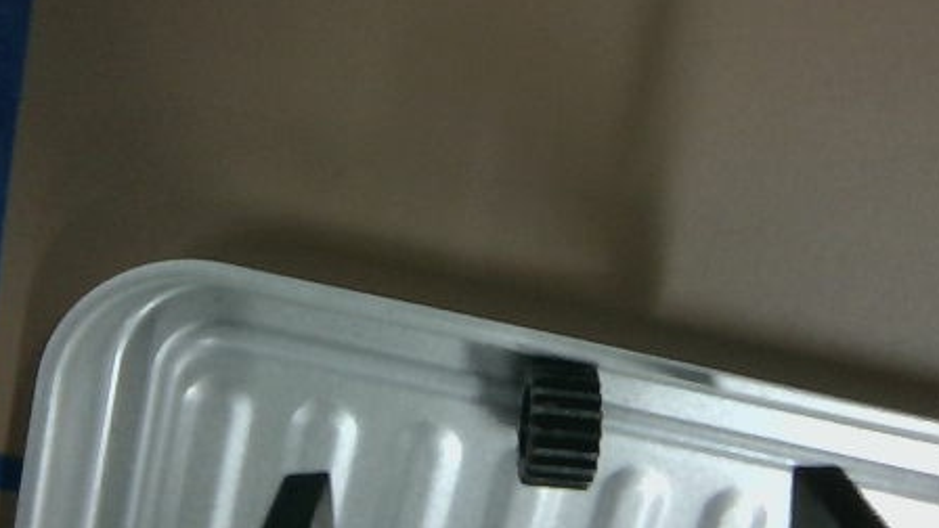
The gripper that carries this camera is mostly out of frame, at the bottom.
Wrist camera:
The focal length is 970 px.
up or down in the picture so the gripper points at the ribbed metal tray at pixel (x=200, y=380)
up
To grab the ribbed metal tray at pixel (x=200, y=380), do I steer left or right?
left
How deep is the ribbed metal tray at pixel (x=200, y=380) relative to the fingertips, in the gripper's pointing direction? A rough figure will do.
2 cm
